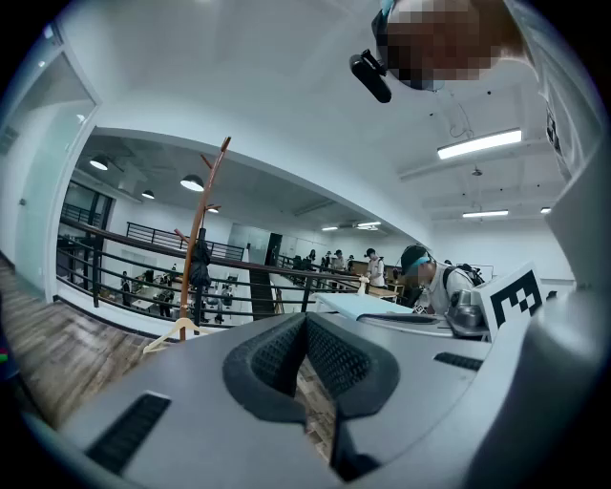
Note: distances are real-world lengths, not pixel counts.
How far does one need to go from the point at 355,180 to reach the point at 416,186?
250.6cm

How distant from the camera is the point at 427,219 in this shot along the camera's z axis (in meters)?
4.430

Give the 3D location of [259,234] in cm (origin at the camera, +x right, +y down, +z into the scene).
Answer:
(-247.9, -40.5, 739.9)

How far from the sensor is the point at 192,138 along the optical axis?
4.133ft

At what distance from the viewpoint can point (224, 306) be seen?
630.4 cm

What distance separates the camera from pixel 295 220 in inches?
303.56

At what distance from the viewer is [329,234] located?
27.141 ft

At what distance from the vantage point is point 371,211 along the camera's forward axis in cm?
273.5

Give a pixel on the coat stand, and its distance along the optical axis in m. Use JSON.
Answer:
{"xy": [191, 245], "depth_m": 0.650}

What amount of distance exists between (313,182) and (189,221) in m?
6.679

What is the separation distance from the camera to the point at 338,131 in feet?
7.617

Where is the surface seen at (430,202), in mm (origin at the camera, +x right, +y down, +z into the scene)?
(4273, -1352, 3973)

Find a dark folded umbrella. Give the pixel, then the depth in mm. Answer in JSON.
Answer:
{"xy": [200, 269], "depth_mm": 660}

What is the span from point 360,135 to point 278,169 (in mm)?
2055

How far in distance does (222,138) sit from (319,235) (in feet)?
23.117

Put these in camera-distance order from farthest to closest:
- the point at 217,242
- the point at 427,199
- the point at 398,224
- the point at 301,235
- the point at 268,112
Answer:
1. the point at 301,235
2. the point at 217,242
3. the point at 427,199
4. the point at 398,224
5. the point at 268,112

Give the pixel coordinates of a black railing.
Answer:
(128, 239)

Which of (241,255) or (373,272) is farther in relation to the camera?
(241,255)

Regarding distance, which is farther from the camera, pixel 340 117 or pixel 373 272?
pixel 373 272

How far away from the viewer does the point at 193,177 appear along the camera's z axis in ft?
8.657
